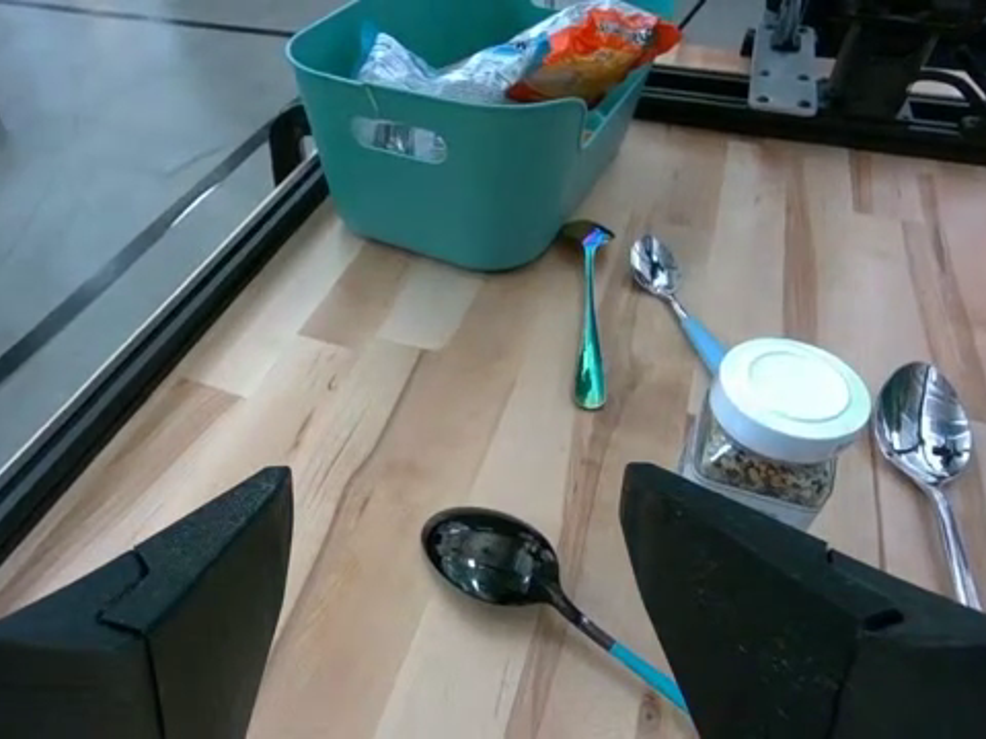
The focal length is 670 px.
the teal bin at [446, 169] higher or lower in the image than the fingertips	higher
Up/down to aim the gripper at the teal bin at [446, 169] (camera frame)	up
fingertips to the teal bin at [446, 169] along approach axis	11.4 in
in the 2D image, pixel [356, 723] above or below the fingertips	below
